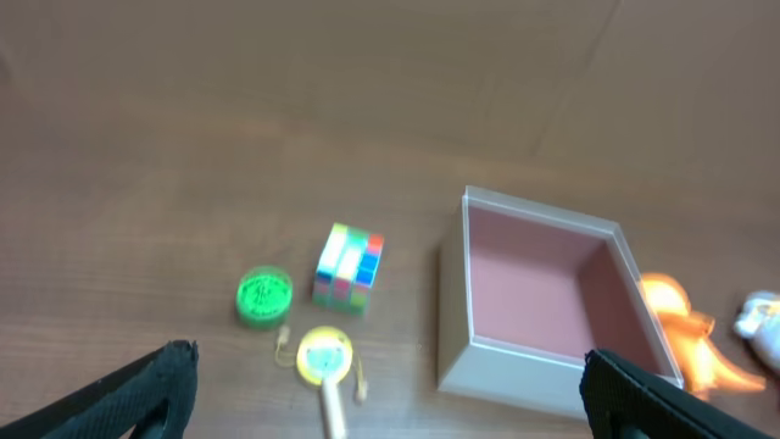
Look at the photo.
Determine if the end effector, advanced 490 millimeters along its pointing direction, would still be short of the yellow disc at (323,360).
No.

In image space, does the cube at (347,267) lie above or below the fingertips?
Above.

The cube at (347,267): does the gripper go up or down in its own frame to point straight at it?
Down.

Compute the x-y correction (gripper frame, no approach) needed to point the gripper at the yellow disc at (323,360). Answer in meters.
Left 0.063 meters; down 0.202 meters.

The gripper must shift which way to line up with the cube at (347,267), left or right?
Left.

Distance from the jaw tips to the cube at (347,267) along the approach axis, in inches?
Approx. 10.0 inches.

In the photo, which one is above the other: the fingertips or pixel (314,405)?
The fingertips.

